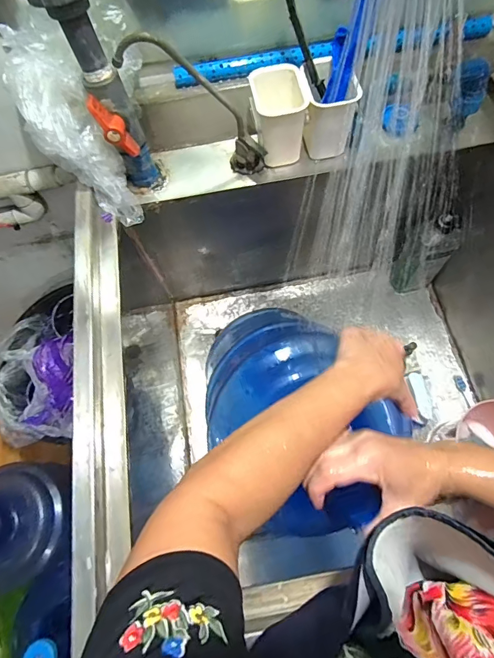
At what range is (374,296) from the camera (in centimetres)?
90.0

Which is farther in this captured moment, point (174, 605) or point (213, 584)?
point (213, 584)

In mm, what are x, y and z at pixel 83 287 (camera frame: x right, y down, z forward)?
(-219, -58, 532)

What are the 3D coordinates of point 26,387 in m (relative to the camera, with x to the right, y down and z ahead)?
(-0.493, 0.125, 0.918)

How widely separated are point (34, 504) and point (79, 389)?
1.963ft

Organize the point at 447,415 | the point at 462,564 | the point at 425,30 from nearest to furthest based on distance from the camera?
the point at 462,564, the point at 425,30, the point at 447,415

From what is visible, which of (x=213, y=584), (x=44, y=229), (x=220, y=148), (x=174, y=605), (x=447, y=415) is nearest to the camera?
(x=174, y=605)

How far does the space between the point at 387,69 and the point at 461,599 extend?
62.6 centimetres

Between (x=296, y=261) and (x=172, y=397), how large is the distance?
1.362 feet

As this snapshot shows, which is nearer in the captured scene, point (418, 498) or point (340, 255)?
point (418, 498)

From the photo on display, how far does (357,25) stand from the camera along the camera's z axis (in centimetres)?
51.6

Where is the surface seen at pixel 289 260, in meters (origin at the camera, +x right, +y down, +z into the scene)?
(0.101, -0.167, 0.933)

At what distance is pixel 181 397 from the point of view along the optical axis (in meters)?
0.876

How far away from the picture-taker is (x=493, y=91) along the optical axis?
0.599 m

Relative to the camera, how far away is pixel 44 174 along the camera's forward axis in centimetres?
70.5

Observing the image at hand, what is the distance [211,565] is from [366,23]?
2.127 ft

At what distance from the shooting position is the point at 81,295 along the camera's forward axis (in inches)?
20.66

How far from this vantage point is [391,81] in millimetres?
561

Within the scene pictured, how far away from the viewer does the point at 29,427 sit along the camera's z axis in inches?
32.59

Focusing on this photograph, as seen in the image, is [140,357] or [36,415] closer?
[36,415]

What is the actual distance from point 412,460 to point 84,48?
55.8 cm

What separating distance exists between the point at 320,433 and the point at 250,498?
3.41 inches

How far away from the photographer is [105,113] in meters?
0.476
